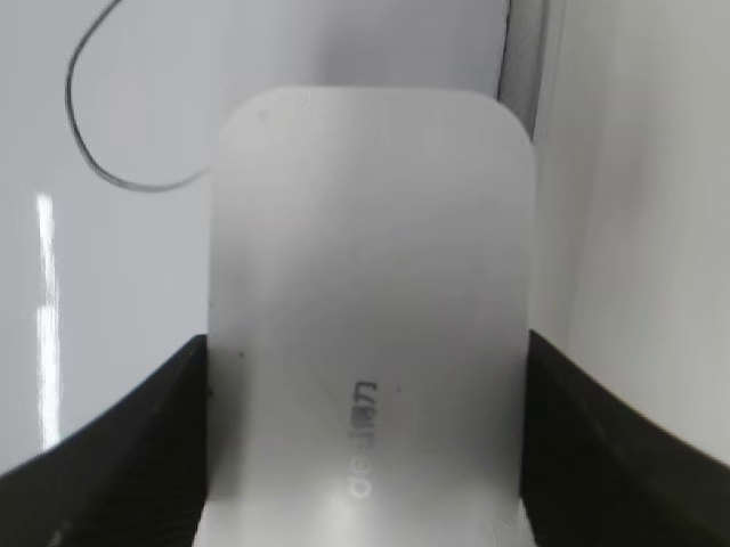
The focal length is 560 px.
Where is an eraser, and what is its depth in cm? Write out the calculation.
Location: (371, 320)
Endpoints: (209, 314), (527, 326)
Apparent size = sqrt((527 - 209)**2 + (326 - 314)**2) = 318 px
Actual size ~ 5.9 cm
Distance = focal length * actual size / apparent size = 560 * 5.9 / 318 = 10.4 cm
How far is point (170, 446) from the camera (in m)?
0.09
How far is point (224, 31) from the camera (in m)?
0.20
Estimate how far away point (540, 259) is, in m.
0.21
